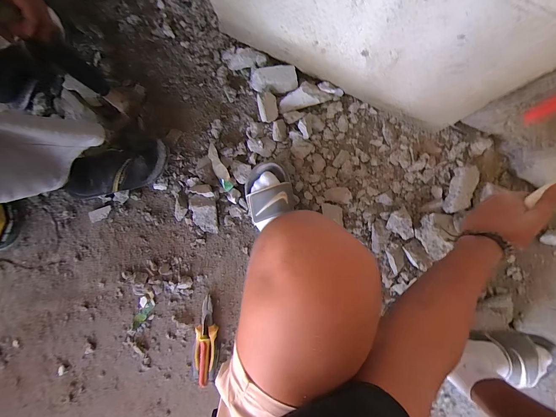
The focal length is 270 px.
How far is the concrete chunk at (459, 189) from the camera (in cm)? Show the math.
Endpoints: (470, 165), (453, 213)
Real span: about 11.3 cm
Apparent span = sqrt((470 - 453)^2 + (213 - 165)^2) = 51 px
Distance from the camera = focal length * real span / apparent span = 270 * 11.3 / 51 = 59.8 cm
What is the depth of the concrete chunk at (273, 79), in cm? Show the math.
Endpoints: (249, 83), (297, 76)
Real span: about 11.3 cm
Apparent span = sqrt((297 - 249)^2 + (83 - 76)^2) = 49 px
Distance from the camera = focal length * real span / apparent span = 270 * 11.3 / 49 = 62.3 cm
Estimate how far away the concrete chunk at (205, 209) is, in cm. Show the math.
Endpoints: (199, 184), (206, 232)
Real span: about 11.5 cm
Apparent span = sqrt((206 - 199)^2 + (232 - 184)^2) = 49 px
Distance from the camera = focal length * real span / apparent span = 270 * 11.5 / 49 = 63.4 cm
